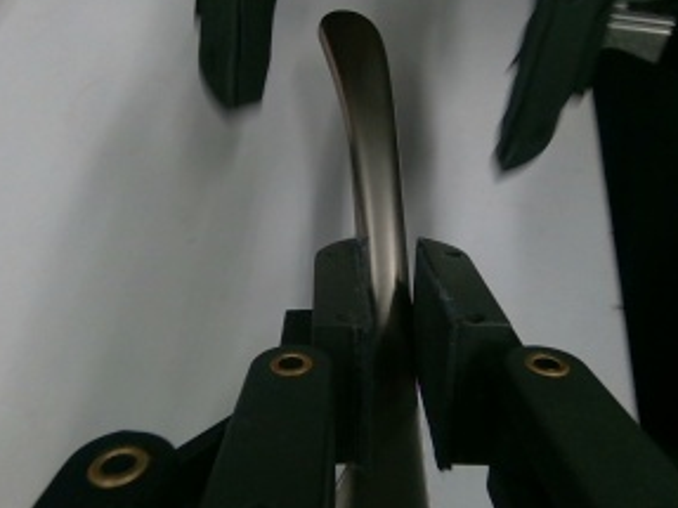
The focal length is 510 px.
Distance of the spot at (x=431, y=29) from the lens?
8.1 in
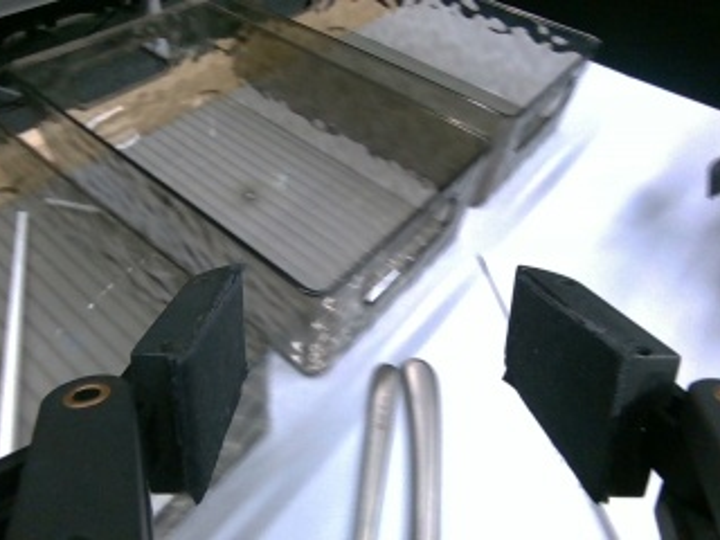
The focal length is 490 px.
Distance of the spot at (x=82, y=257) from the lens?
11.4 in
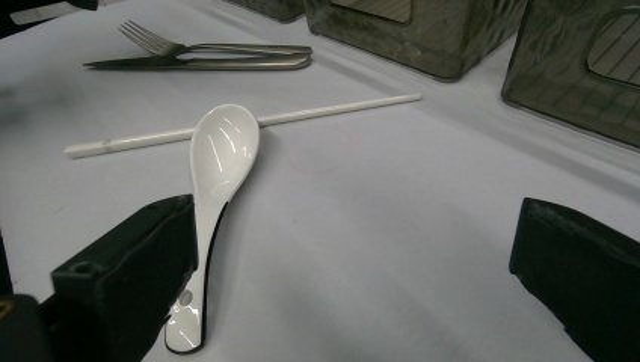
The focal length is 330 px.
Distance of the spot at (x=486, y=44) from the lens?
8.5 in
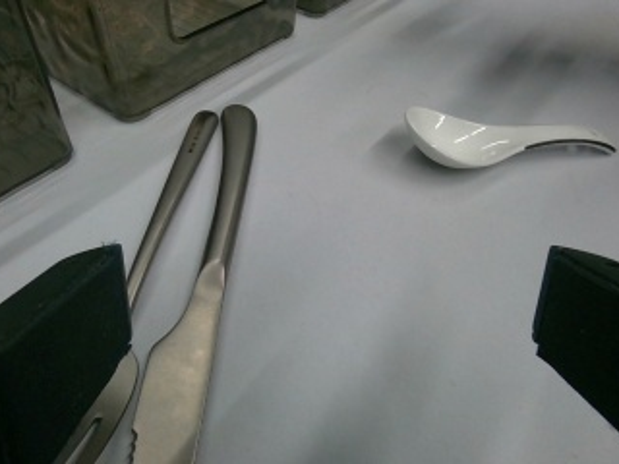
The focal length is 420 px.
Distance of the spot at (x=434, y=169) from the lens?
8.6 in
